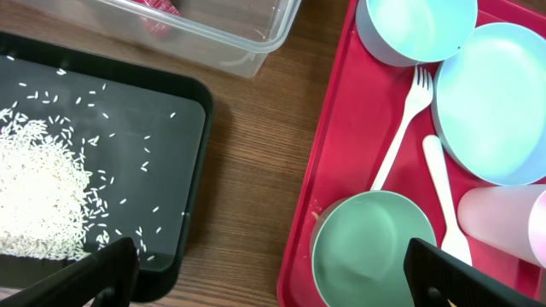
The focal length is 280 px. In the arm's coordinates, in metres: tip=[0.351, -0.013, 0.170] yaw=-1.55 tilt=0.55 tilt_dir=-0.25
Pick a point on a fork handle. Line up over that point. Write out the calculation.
Fork handle: pixel (387, 163)
Spot straight below the gripper: (241, 201)
Offset right in the picture ~ 0.151 m
Offset up in the picture ~ 0.041 m
Picture right, in the arm's axes = (cos(yaw), sin(yaw)) = (cos(-1.55), sin(-1.55)) = (0.021, -1.000)
Picture up, in the arm's axes = (-sin(yaw), cos(yaw)) = (1.000, 0.021)
Move = offset right * picture right + offset up * picture up = 0.151 * (0.021, -1.000) + 0.041 * (1.000, 0.021) = (0.044, -0.150) m
Goal = tip + move = (0.351, -0.013) + (0.044, -0.150) = (0.395, -0.163) m
Distance to move = sqrt(0.044**2 + (-0.150)**2) = 0.156 m
Lined up before moving (within 0.02 m)? 0.156 >= 0.02, so no
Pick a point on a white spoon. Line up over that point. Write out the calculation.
White spoon: pixel (455, 246)
Spot straight below the gripper: (241, 201)
Offset right in the picture ~ 0.233 m
Offset up in the picture ~ -0.050 m
Picture right, in the arm's axes = (cos(yaw), sin(yaw)) = (cos(-1.55), sin(-1.55)) = (0.021, -1.000)
Picture up, in the arm's axes = (-sin(yaw), cos(yaw)) = (1.000, 0.021)
Move = offset right * picture right + offset up * picture up = 0.233 * (0.021, -1.000) + (-0.050) * (1.000, 0.021) = (-0.045, -0.234) m
Goal = tip + move = (0.351, -0.013) + (-0.045, -0.234) = (0.306, -0.247) m
Distance to move = sqrt((-0.045)**2 + (-0.234)**2) = 0.238 m
Lined up before moving (within 0.02 m)? 0.238 >= 0.02, so no
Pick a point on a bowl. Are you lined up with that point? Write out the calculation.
Bowl: pixel (414, 31)
Spot straight below the gripper: (241, 201)
Offset right in the picture ~ 0.189 m
Offset up in the picture ~ 0.190 m
Picture right, in the arm's axes = (cos(yaw), sin(yaw)) = (cos(-1.55), sin(-1.55)) = (0.021, -1.000)
Picture up, in the arm's axes = (-sin(yaw), cos(yaw)) = (1.000, 0.021)
Move = offset right * picture right + offset up * picture up = 0.189 * (0.021, -1.000) + 0.190 * (1.000, 0.021) = (0.194, -0.185) m
Goal = tip + move = (0.351, -0.013) + (0.194, -0.185) = (0.545, -0.198) m
Distance to move = sqrt(0.194**2 + (-0.185)**2) = 0.268 m
Lined up (within 0.02 m)? 0.268 >= 0.02, so no
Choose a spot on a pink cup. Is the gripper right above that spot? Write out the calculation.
Pink cup: pixel (501, 213)
Spot straight below the gripper: (241, 201)
Offset right in the picture ~ 0.237 m
Offset up in the picture ~ -0.007 m
Picture right, in the arm's axes = (cos(yaw), sin(yaw)) = (cos(-1.55), sin(-1.55)) = (0.021, -1.000)
Picture up, in the arm's axes = (-sin(yaw), cos(yaw)) = (1.000, 0.021)
Move = offset right * picture right + offset up * picture up = 0.237 * (0.021, -1.000) + (-0.007) * (1.000, 0.021) = (-0.002, -0.237) m
Goal = tip + move = (0.351, -0.013) + (-0.002, -0.237) = (0.349, -0.250) m
Distance to move = sqrt((-0.002)**2 + (-0.237)**2) = 0.237 m
Lined up (within 0.02 m)? 0.237 >= 0.02, so no
